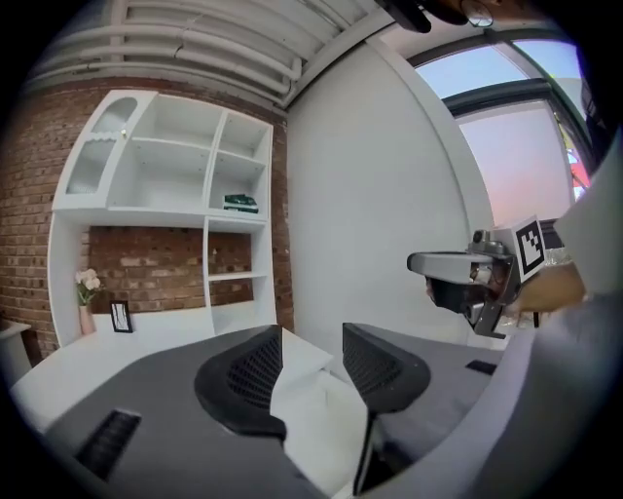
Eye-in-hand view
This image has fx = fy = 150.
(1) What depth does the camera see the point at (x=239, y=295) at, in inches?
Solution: 34.6 inches
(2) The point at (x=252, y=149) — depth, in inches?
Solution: 37.3 inches
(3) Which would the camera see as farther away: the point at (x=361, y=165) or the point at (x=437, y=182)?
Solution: The point at (x=361, y=165)
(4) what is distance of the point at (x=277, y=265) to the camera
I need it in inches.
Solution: 43.3 inches
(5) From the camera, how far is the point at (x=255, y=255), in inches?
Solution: 32.9 inches
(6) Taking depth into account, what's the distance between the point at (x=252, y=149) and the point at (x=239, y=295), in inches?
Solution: 42.0 inches
